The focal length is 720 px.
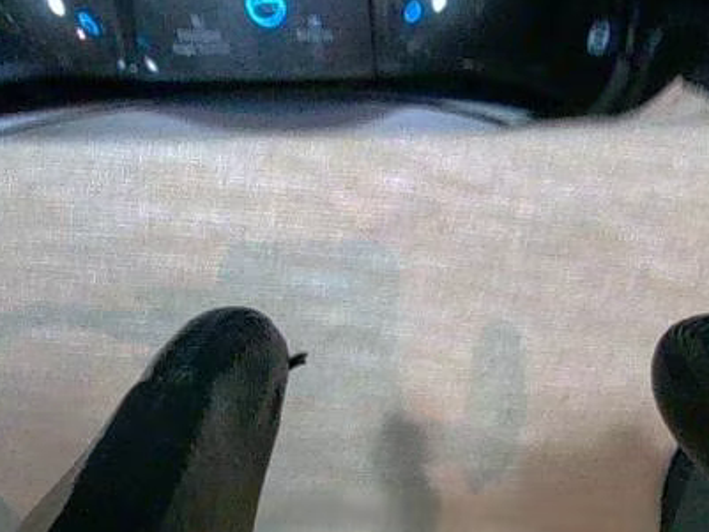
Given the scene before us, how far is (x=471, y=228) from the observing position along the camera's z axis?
17.5cm

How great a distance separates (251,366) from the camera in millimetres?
90

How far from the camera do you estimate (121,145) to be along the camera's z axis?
0.176m

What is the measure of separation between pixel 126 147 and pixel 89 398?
0.064 meters

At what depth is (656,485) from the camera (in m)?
0.200

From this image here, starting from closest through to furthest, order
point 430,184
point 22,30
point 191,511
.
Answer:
1. point 191,511
2. point 430,184
3. point 22,30

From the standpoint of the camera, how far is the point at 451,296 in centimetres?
17.8

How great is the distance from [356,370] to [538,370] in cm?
4.8

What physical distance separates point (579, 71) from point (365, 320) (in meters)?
0.275

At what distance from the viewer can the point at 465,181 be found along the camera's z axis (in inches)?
6.79

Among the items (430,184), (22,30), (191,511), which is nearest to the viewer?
(191,511)

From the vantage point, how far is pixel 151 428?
7.0cm

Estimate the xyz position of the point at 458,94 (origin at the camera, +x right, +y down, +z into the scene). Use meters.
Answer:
(0.078, -0.127, 0.531)

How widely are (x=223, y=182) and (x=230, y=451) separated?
0.346 feet

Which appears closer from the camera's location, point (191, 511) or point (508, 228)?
point (191, 511)

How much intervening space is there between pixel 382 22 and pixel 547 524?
403mm

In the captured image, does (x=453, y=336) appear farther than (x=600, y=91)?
No

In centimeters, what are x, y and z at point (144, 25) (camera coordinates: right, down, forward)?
(-15.0, -17.3, 53.7)

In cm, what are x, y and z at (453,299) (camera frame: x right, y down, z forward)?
(2.5, 0.8, 17.8)

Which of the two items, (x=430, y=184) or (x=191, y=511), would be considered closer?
(x=191, y=511)

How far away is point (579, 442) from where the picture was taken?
0.191 m

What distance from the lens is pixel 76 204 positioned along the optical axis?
178 mm

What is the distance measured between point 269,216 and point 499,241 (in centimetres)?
5.6
